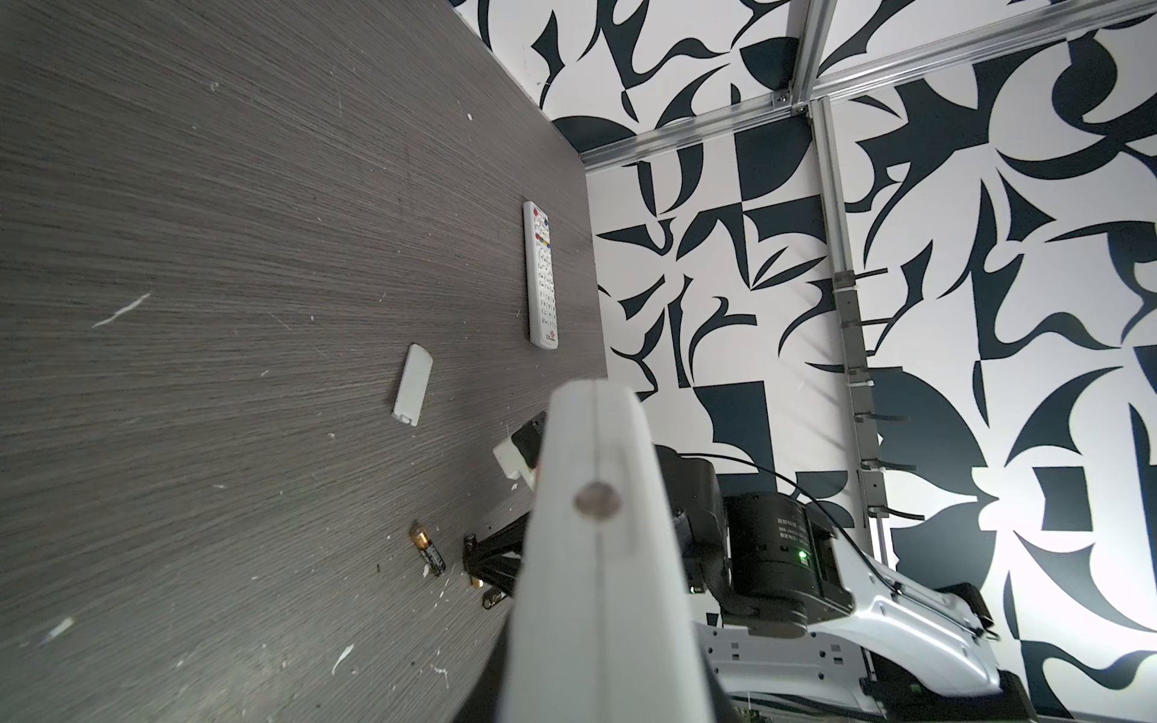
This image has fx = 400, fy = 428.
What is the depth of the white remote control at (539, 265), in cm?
51.9
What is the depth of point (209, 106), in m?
0.217
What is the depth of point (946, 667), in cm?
32.2
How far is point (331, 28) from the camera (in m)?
0.295
